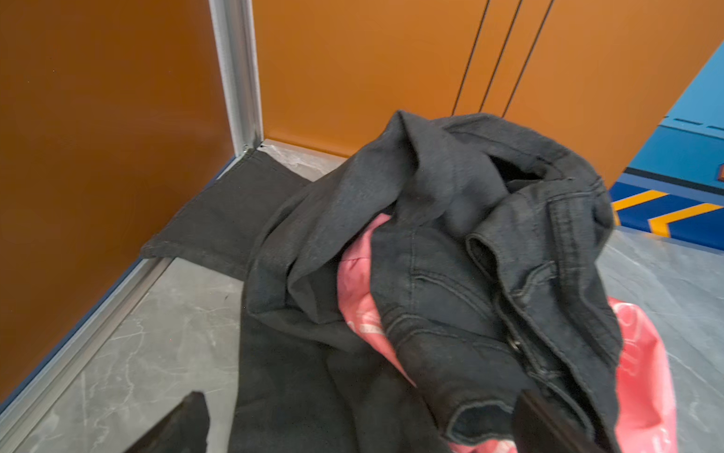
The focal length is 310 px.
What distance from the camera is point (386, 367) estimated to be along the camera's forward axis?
0.236 metres

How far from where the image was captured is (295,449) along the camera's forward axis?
0.243 m

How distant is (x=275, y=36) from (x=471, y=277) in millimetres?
442

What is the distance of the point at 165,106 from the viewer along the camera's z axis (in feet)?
1.265

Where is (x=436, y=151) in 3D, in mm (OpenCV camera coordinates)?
(47, -44, 196)

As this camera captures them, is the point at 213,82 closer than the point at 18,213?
No

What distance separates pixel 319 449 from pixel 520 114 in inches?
18.85

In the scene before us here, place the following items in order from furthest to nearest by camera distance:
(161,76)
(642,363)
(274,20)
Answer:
1. (274,20)
2. (161,76)
3. (642,363)

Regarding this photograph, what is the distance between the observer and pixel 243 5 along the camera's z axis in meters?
0.452

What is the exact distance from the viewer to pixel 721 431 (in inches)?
11.73

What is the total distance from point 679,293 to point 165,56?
0.717m

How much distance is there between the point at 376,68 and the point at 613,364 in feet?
1.427

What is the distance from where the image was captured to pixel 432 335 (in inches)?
7.33

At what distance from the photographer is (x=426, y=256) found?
243mm

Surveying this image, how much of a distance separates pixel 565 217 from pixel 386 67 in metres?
0.347

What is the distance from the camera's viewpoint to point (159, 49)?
0.360 meters

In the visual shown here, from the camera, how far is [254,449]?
0.791 ft

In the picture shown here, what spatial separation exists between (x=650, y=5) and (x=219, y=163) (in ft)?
2.016

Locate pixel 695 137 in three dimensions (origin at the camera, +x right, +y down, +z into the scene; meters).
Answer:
(0.471, -0.117, 0.436)

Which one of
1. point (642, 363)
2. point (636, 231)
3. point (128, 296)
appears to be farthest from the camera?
point (636, 231)

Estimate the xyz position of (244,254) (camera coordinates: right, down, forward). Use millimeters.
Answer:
(-137, 31, 366)

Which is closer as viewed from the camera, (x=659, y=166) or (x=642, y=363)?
(x=642, y=363)

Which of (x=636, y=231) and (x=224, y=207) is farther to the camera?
(x=636, y=231)
